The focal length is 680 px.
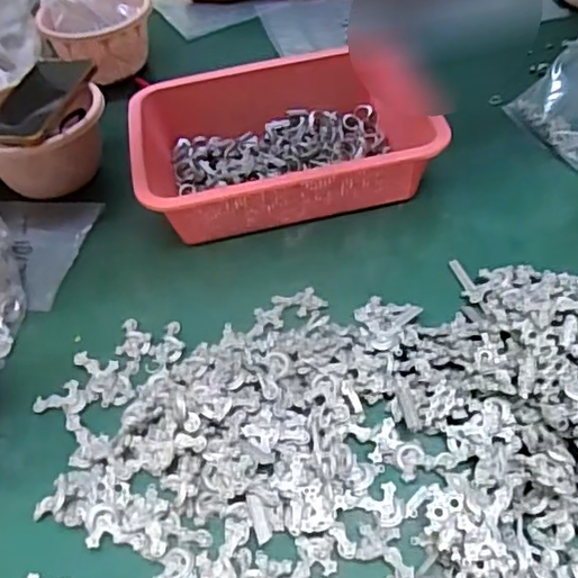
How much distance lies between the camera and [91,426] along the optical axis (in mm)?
533

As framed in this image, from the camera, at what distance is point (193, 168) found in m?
0.75

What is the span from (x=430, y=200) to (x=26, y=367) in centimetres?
41.7

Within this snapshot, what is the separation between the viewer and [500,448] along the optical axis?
46.7 cm

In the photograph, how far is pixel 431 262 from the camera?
63.2 centimetres

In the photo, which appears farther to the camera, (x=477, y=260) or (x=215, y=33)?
(x=215, y=33)

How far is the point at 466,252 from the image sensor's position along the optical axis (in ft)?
2.09

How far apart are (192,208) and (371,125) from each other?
257 millimetres

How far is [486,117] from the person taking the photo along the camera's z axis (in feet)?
2.61

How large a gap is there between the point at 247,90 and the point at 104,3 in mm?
303

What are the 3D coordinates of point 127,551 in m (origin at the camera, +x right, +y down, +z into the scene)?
(-0.110, 0.180, 0.461)

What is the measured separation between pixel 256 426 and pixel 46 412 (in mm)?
183

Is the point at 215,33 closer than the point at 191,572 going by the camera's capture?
No

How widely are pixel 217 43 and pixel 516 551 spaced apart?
81.5 centimetres

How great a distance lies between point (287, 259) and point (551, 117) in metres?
0.34

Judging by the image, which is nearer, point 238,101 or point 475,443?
point 475,443

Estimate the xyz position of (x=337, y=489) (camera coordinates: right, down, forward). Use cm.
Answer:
(3.4, 14.0, 47.0)

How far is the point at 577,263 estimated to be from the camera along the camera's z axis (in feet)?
2.01

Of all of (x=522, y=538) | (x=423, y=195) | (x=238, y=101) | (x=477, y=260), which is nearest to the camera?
(x=522, y=538)

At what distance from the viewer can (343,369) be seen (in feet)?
1.71

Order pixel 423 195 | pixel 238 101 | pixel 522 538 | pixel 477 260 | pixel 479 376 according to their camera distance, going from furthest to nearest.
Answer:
pixel 238 101 → pixel 423 195 → pixel 477 260 → pixel 479 376 → pixel 522 538

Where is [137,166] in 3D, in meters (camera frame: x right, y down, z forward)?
(-0.147, -0.118, 0.658)

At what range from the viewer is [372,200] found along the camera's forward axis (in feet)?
2.27
